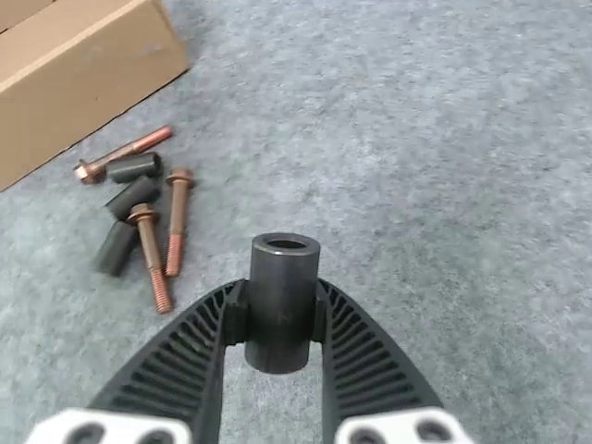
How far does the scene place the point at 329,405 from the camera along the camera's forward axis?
81mm

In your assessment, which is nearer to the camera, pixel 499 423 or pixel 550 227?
pixel 499 423

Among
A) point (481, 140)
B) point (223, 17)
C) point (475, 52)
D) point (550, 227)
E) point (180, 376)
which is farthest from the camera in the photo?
point (223, 17)

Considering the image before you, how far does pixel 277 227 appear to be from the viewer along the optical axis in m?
0.271

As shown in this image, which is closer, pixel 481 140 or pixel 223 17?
pixel 481 140

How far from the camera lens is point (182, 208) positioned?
11.02 inches

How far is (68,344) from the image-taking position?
10.33 inches

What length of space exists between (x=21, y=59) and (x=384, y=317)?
0.398 m

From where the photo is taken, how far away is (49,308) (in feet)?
0.903

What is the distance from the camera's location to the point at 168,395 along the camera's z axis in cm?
8.2

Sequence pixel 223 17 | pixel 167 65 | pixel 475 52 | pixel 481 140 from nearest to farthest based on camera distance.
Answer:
pixel 481 140 → pixel 475 52 → pixel 167 65 → pixel 223 17

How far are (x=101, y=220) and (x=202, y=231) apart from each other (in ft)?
0.255

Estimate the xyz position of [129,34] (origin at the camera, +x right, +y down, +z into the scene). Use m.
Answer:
(-0.122, -0.130, 0.291)

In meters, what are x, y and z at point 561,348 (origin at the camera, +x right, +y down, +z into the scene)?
(0.133, 0.065, 0.216)

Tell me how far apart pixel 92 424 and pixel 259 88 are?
288 millimetres

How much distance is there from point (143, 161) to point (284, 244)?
20.1 centimetres

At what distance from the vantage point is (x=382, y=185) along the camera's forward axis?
271mm

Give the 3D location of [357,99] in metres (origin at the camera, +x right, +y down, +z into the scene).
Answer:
(0.038, -0.089, 0.302)

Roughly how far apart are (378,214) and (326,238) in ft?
0.120

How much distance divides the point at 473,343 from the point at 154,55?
0.292 m

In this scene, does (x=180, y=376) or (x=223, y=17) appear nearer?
(x=180, y=376)

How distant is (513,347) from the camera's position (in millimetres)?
220

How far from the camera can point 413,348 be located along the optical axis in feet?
0.749
